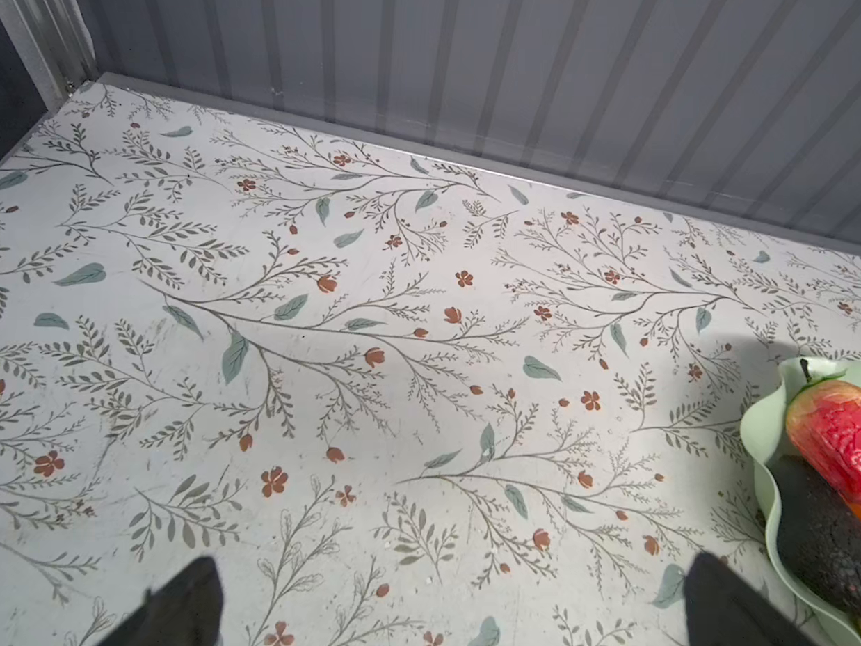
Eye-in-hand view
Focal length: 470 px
Picture a shutter sliding down over the image from the top. Which gets covered first: the near-black avocado located at (824, 541) or the red fruit located at (838, 424)?
The red fruit.

After applying np.flipud to the image, which would appear lower, the near-black avocado located at (824, 541) or the red fruit located at (838, 424)?
The red fruit.

To grab the red fruit located at (838, 424), should the gripper move toward the right or left side of the image?
Right.

